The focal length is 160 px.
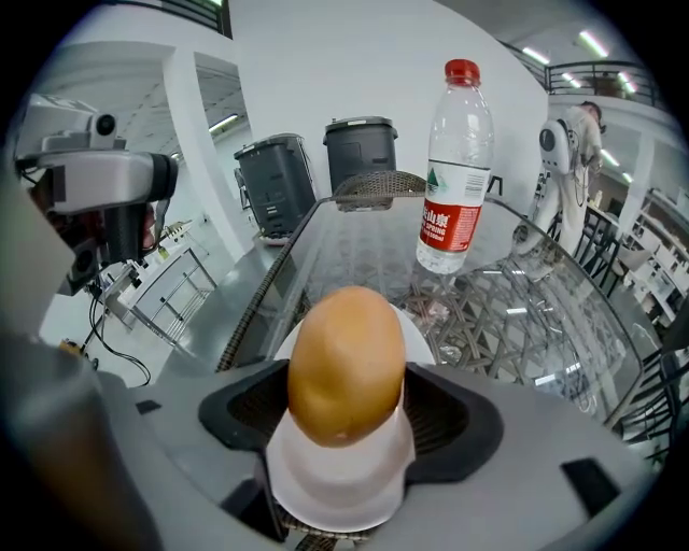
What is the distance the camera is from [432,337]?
0.490 feet

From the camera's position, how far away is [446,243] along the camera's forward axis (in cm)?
16.2

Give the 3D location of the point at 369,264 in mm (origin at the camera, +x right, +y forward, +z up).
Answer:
(37, 241, 24)

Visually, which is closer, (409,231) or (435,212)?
(435,212)

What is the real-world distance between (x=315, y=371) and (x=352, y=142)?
144.3 centimetres

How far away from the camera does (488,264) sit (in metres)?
0.211

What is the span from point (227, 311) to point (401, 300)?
126.6 cm

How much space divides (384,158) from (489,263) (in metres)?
1.258

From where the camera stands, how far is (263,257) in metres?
1.469

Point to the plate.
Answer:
(340, 502)

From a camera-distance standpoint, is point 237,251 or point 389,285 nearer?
point 389,285

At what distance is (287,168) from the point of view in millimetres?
1147

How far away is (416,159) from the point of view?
4.747 ft

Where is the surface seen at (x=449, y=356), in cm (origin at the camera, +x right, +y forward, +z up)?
(10.0, 13.2, -7.3)

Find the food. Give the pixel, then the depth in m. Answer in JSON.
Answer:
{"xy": [345, 366], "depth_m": 0.059}

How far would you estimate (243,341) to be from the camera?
15.2 centimetres

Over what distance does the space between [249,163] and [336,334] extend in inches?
64.62

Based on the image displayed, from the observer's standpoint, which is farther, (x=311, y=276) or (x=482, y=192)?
(x=311, y=276)

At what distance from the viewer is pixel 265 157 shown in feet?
3.456
